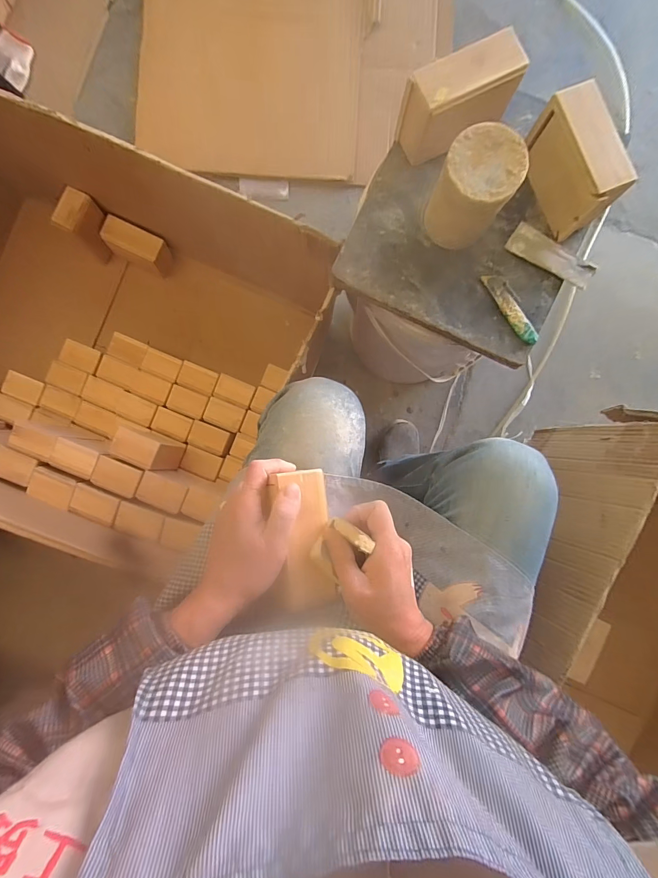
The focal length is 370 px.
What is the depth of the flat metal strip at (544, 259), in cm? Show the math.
Edge pixels: (511, 234), (591, 277)
Real size across the line of sight ≈ 11.2 cm
Size in pixels = √((591 - 511)² + (277 - 234)²) = 91 px
Depth = focal length · real size / size in pixels = 370 · 11.2 / 91 = 45.5 cm
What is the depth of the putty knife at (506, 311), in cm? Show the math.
Edge pixels: (488, 275), (533, 345)
Real size across the line of sight ≈ 10.4 cm
Size in pixels = √((533 - 488)² + (345 - 275)²) = 83 px
Depth = focal length · real size / size in pixels = 370 · 10.4 / 83 = 46.4 cm
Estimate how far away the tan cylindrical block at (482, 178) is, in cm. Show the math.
Edge pixels: (512, 129), (429, 239)
Real size across the line of sight ≈ 15.7 cm
Size in pixels = √((512 - 429)² + (239 - 129)²) = 138 px
Depth = focal length · real size / size in pixels = 370 · 15.7 / 138 = 42.1 cm
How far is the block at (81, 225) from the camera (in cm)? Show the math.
Edge pixels: (52, 211), (111, 256)
Real size across the line of sight ≈ 15.1 cm
Size in pixels = √((111 - 52)² + (256 - 211)²) = 74 px
Depth = focal length · real size / size in pixels = 370 · 15.1 / 74 = 75.5 cm
